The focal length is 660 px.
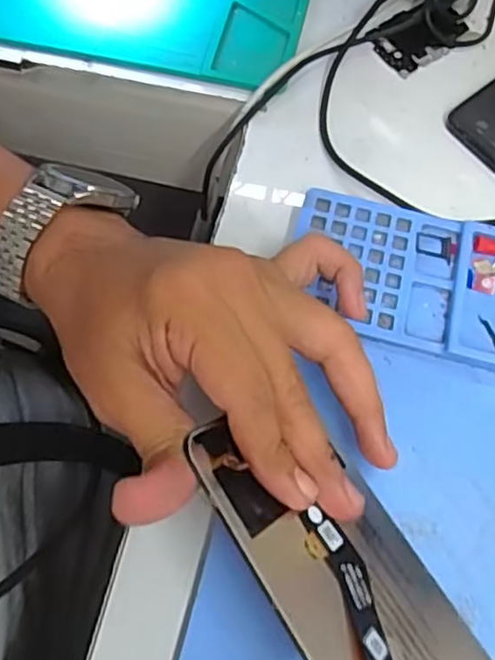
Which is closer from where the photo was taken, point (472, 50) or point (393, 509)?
point (393, 509)

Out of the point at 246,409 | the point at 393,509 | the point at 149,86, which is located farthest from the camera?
the point at 149,86

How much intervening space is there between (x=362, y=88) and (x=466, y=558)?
0.241m

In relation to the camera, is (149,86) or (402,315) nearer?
(402,315)

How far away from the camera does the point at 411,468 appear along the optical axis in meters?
0.295

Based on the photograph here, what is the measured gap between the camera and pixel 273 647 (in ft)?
0.902

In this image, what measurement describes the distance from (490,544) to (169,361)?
15.2cm

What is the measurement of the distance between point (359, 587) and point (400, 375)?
90 millimetres

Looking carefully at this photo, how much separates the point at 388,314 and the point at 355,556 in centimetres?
10.3

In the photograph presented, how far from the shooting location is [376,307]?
0.312 metres

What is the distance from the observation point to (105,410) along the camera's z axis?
26.5 centimetres

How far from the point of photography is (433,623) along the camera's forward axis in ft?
0.896

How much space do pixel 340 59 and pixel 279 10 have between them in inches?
2.19

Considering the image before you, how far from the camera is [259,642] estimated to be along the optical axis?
0.902ft

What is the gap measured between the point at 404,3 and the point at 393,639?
13.26 inches

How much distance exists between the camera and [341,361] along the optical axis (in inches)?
10.68

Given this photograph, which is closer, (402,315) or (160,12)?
(402,315)

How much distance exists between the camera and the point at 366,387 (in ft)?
0.890

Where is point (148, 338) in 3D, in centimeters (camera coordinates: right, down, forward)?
(-3.6, 0.1, 25.3)

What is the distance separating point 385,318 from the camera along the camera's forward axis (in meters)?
0.311

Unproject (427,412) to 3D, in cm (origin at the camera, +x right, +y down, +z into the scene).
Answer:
(8.1, 3.4, 30.2)

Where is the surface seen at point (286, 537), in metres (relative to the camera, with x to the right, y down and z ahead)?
(0.015, 0.071, 0.257)

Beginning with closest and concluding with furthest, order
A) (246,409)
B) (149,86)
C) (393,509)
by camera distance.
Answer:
(246,409) → (393,509) → (149,86)
